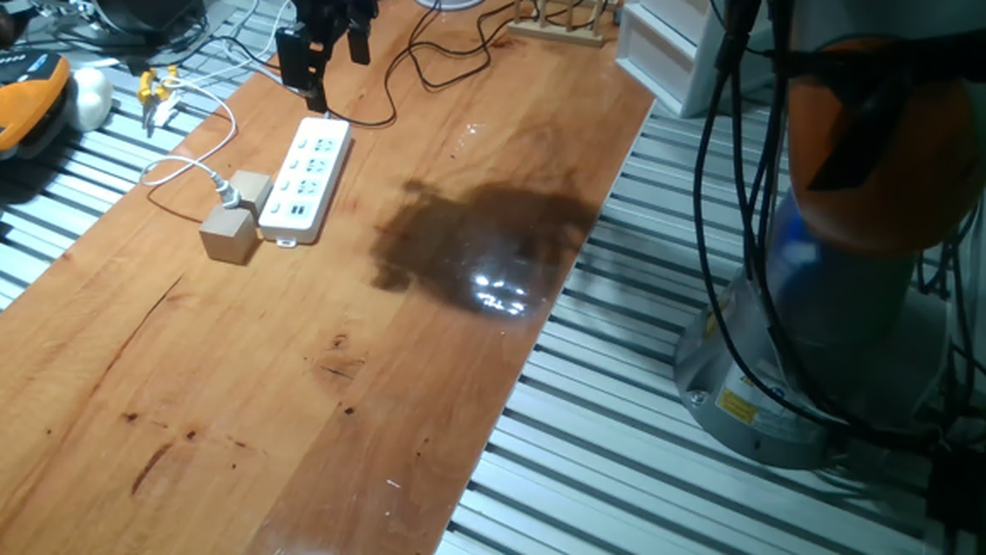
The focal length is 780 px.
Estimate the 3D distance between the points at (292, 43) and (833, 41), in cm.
45.8
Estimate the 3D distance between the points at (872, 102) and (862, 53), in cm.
3.0
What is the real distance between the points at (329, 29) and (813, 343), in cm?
52.2
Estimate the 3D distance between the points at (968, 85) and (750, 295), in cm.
27.4
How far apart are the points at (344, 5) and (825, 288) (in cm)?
51.1
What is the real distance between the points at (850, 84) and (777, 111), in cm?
5.8
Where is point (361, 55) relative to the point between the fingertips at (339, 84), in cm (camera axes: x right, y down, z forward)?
2.2, -3.5, 1.6
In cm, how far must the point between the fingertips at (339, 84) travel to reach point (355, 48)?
4.6
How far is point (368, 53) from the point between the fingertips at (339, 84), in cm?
4.8
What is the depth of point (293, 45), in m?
0.729
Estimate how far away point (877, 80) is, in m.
0.468
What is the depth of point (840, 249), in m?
0.522
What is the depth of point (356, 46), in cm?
85.1
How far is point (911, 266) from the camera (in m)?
0.510
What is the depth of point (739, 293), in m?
0.705
